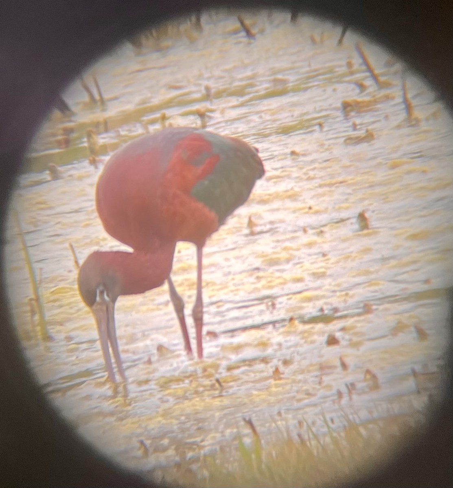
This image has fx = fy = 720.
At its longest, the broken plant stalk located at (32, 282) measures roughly 16 cm.
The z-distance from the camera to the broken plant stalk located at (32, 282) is 86 cm.
